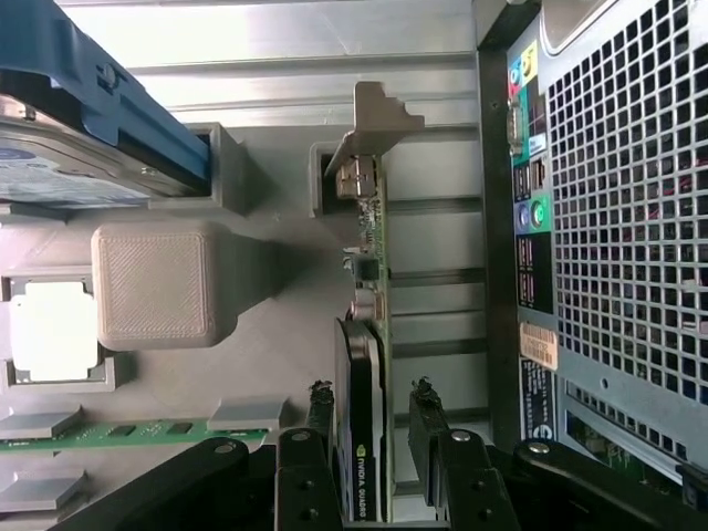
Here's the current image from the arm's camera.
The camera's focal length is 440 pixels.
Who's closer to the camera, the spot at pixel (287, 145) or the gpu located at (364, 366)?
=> The gpu located at (364, 366) sits closer.
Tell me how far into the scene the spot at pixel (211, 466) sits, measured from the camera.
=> The camera is 9.0 cm from the spot at pixel (211, 466).
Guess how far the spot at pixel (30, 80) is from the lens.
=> It's about 8.3 cm away.
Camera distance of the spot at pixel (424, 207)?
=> It's 24.1 cm away.
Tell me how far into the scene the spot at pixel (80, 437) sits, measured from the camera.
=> Roughly 21.5 cm.
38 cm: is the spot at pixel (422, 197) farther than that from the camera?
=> No.
